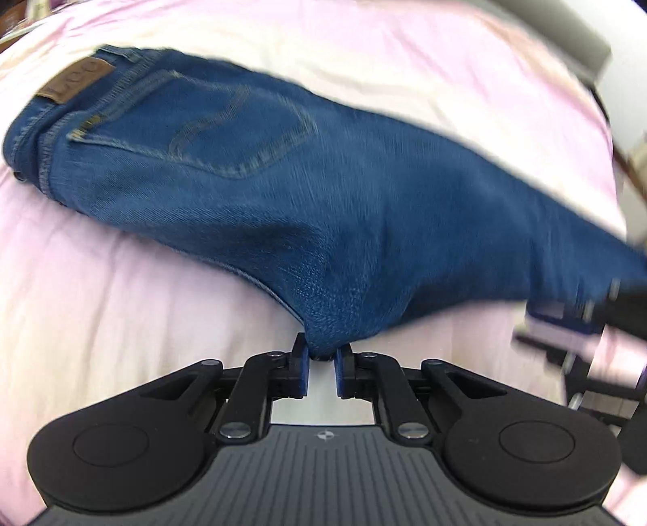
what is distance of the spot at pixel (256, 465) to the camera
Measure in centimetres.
4.9 cm

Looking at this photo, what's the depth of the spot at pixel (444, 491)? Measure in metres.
0.040 m

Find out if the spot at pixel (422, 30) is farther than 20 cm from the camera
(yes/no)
yes

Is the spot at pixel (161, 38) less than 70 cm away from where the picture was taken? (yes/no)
yes

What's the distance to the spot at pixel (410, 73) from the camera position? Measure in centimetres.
41.0 cm

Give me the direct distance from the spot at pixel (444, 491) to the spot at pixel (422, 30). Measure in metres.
0.781 m

